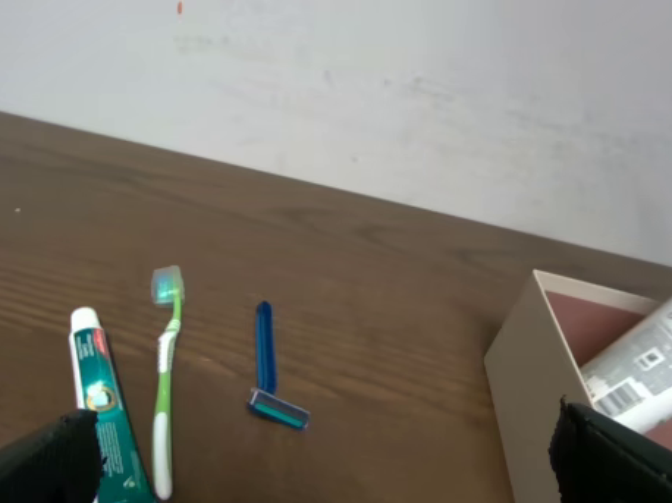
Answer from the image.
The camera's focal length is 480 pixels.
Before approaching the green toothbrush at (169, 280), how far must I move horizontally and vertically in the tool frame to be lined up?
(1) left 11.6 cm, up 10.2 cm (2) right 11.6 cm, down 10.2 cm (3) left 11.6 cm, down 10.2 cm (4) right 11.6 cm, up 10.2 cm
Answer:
(3) left 11.6 cm, down 10.2 cm
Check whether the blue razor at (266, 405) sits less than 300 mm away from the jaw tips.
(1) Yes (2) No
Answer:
(1) Yes
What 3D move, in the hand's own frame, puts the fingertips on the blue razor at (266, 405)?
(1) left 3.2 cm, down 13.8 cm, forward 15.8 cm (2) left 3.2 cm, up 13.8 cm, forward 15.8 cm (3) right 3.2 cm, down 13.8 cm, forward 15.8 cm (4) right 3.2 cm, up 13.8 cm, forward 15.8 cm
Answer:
(1) left 3.2 cm, down 13.8 cm, forward 15.8 cm
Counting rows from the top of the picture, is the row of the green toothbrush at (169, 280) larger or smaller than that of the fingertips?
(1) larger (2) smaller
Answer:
(2) smaller
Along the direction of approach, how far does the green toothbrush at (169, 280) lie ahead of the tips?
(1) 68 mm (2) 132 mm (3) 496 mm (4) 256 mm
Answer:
(4) 256 mm
